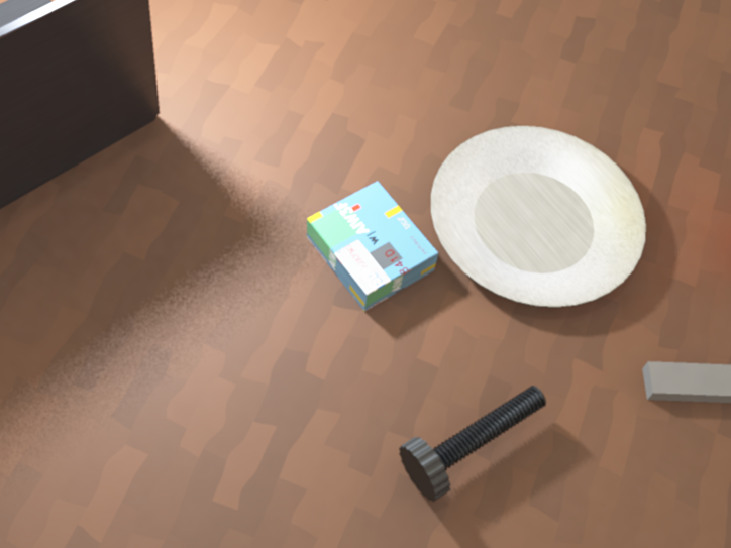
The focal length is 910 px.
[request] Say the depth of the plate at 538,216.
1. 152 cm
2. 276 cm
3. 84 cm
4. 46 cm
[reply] 3
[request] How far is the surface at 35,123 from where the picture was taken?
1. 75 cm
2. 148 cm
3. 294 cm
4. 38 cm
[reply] 1
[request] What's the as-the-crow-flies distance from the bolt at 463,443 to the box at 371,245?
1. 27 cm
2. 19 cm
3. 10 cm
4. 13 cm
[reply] 2
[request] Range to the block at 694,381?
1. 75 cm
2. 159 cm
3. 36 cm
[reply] 1
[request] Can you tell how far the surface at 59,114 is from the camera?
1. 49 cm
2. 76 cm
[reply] 2
